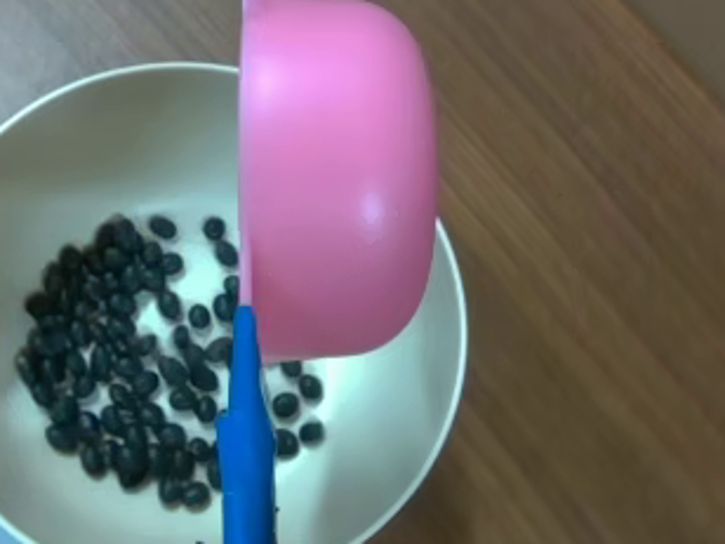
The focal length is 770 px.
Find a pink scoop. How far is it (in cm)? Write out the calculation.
Position in the image: (335, 95)
Edge pixels: (242, 176), (437, 172)
Apparent size = √((437 − 242)² + (176 − 172)²) = 195 px
True size ≈ 3.4 cm
Distance = focal length × true size / apparent size = 770 × 3.4 / 195 = 13.4 cm
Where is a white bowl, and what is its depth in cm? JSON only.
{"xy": [116, 147], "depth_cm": 27.3}
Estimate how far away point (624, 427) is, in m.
0.349
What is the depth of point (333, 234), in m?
0.129
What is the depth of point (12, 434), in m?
0.260
